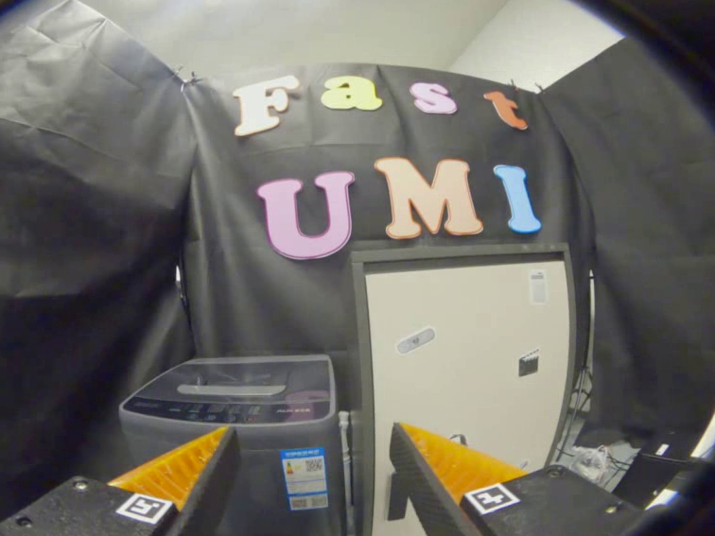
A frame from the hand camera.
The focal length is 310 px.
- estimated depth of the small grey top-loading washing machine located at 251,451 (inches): 5
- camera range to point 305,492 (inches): 5
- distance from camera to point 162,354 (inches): 13
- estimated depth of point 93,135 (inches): 12
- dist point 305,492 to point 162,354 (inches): 12
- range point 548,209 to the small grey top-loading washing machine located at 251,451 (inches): 20
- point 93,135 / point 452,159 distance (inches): 21
